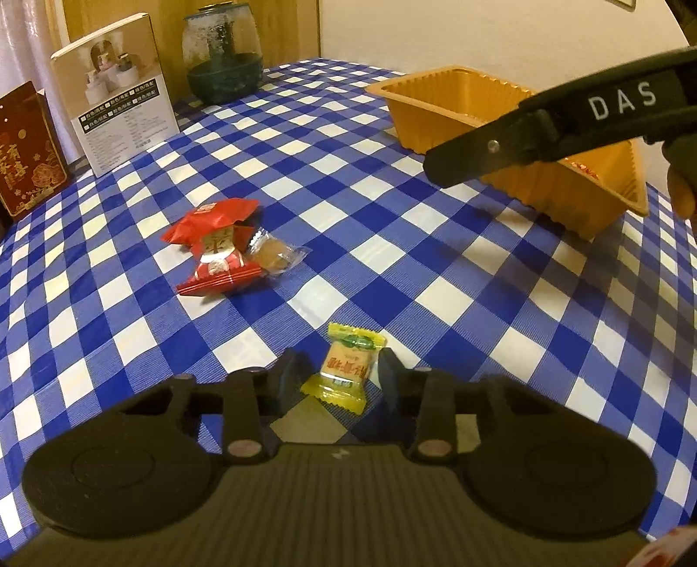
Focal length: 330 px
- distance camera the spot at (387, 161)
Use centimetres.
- 30.1 cm
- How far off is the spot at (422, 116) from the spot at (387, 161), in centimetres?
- 5.8 cm
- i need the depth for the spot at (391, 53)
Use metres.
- 0.521 m
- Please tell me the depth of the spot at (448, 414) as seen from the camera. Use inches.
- 2.8 in
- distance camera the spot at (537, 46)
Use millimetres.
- 329 mm
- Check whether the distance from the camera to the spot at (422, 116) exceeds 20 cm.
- yes
